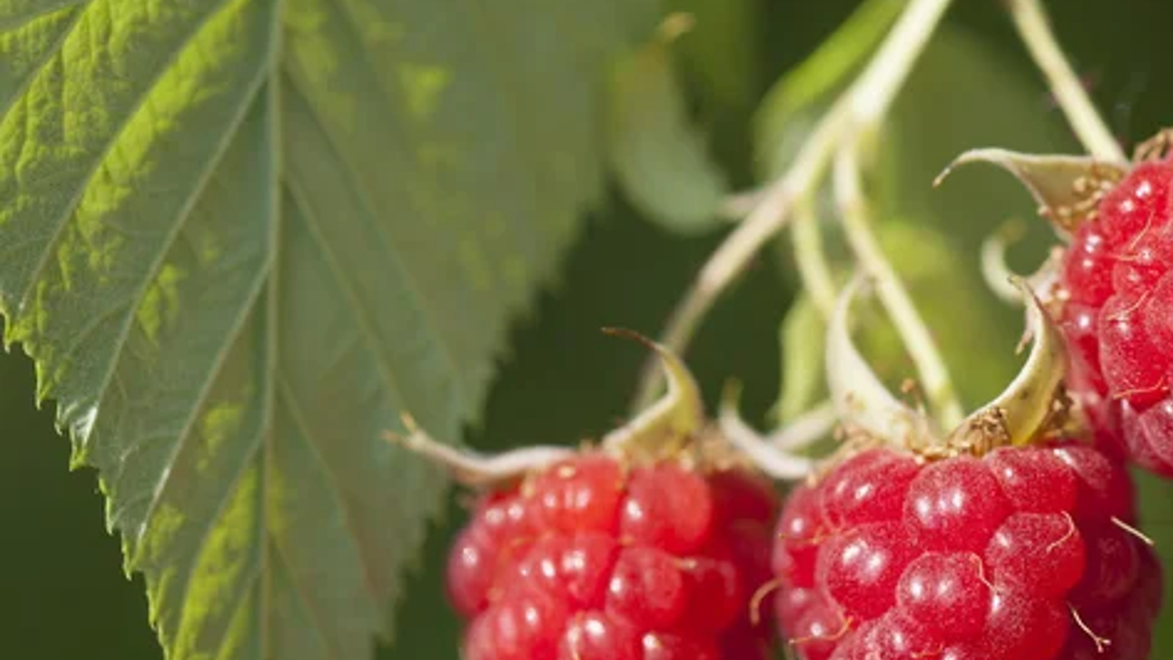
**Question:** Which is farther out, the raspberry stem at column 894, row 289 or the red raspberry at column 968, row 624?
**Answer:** The raspberry stem.

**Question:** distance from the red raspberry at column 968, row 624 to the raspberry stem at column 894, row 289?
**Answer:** 1 inch.

